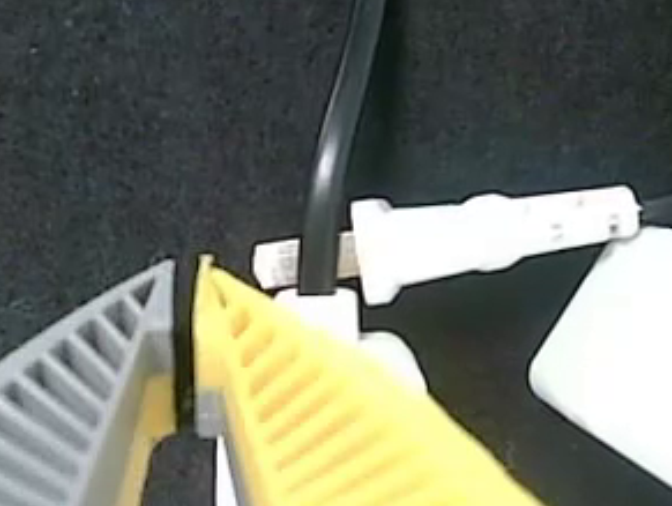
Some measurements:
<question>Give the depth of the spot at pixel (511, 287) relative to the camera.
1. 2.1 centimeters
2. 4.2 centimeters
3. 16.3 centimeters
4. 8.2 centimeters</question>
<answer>3</answer>
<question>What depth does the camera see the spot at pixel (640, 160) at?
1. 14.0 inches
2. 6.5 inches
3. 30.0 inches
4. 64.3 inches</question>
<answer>2</answer>
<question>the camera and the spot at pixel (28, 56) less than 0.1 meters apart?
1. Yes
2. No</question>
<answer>2</answer>
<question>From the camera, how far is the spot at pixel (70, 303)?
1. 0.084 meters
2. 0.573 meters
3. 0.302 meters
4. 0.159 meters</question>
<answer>4</answer>
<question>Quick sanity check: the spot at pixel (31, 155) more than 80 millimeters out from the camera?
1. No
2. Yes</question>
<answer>2</answer>
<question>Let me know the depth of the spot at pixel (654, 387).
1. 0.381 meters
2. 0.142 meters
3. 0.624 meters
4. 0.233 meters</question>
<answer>2</answer>
